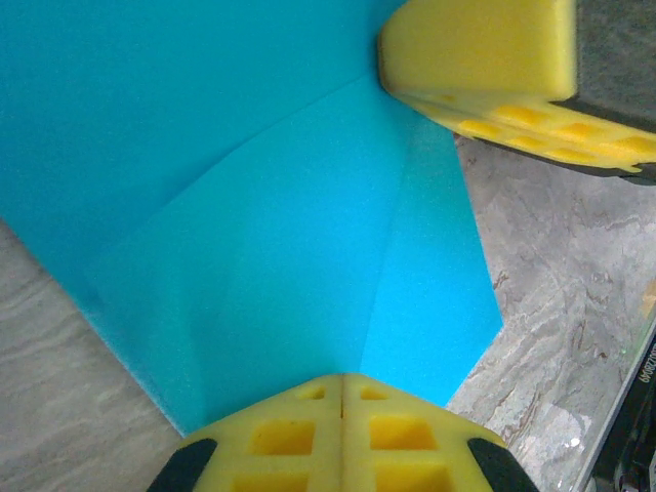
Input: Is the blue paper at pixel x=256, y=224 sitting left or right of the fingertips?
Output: Left.
